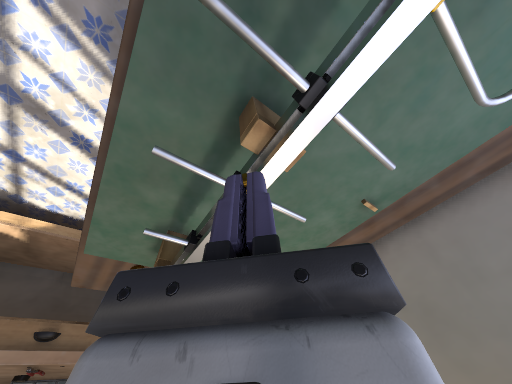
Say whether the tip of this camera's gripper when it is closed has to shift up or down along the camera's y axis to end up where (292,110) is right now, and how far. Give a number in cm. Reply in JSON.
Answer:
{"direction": "up", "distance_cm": 7.2}

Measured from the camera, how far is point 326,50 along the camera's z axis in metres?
0.194

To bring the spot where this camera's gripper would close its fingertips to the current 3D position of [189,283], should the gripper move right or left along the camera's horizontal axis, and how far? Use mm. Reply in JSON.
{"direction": "left", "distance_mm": 18}

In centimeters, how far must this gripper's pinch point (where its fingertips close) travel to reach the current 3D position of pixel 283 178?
17.7

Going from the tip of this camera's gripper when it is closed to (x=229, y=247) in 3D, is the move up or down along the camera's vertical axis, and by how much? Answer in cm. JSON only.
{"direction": "down", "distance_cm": 2.2}

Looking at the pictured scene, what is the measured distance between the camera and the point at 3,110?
935 mm

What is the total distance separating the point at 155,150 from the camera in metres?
0.156

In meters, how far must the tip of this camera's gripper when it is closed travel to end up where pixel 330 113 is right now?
0.085

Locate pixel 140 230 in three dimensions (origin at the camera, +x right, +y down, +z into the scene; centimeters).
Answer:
(-21.9, 7.3, 35.0)

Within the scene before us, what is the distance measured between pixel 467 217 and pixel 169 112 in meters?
0.552

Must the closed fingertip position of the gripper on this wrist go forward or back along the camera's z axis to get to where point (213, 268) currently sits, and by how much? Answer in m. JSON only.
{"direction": "back", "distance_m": 0.066}

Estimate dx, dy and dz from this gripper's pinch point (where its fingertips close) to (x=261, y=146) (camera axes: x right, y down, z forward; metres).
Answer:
(0.010, -0.045, 0.046)

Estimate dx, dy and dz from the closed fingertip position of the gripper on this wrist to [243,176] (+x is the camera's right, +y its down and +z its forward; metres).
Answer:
(-0.003, -0.012, -0.012)

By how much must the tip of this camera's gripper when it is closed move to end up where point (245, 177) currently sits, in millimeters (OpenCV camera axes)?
(-2, -11, -13)

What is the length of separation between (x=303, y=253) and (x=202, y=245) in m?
0.192

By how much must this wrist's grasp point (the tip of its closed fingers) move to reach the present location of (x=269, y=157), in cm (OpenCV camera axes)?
(1.6, -3.2, 3.0)

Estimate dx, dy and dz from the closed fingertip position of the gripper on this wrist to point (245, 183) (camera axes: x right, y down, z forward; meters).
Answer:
(-0.002, -0.007, -0.013)

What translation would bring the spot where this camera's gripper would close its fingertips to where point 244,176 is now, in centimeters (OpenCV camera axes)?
(-0.3, -1.2, -1.2)

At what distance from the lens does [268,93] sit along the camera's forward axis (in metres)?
0.216
